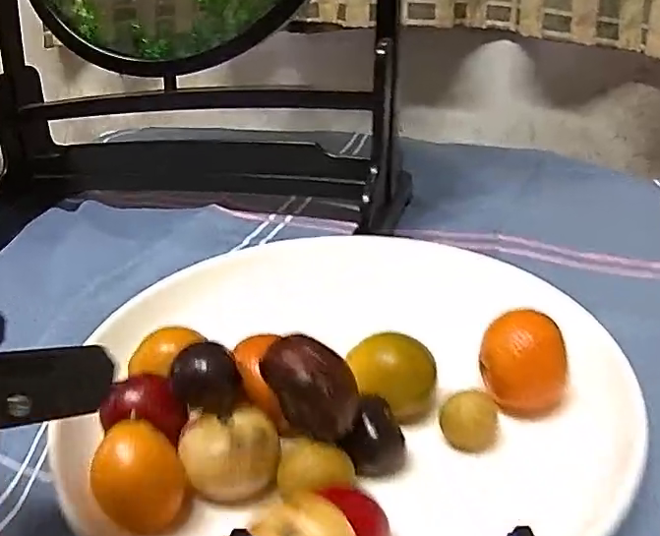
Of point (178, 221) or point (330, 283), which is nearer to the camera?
point (330, 283)

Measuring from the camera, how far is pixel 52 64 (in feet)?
4.36

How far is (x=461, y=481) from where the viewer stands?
23.0cm

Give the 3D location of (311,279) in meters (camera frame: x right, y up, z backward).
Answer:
(-0.011, -0.007, -0.352)

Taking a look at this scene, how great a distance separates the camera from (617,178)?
1.652ft

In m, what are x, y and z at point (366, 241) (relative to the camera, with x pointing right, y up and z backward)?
(0.021, 0.016, -0.362)

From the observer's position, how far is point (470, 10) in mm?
924

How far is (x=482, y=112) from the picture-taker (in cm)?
103.0

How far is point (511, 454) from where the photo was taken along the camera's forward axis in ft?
0.79

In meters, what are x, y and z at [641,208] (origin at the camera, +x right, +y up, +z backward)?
(0.250, 0.058, -0.447)

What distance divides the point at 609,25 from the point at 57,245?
2.702ft

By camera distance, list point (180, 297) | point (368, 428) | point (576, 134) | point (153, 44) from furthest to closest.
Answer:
point (576, 134) → point (153, 44) → point (180, 297) → point (368, 428)

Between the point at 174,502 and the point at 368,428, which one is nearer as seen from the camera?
the point at 174,502

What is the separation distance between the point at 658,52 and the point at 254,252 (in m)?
0.69

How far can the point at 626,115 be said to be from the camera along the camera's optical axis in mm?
924

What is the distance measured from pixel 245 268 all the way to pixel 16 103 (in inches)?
12.62

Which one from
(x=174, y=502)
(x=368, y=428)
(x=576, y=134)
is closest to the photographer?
(x=174, y=502)

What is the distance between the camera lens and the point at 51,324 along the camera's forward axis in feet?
1.15

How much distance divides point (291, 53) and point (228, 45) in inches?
28.52

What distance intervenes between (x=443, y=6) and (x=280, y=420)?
810 millimetres

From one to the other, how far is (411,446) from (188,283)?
16.0cm

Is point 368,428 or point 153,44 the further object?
point 153,44

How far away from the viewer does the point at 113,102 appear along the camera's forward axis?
1.557ft
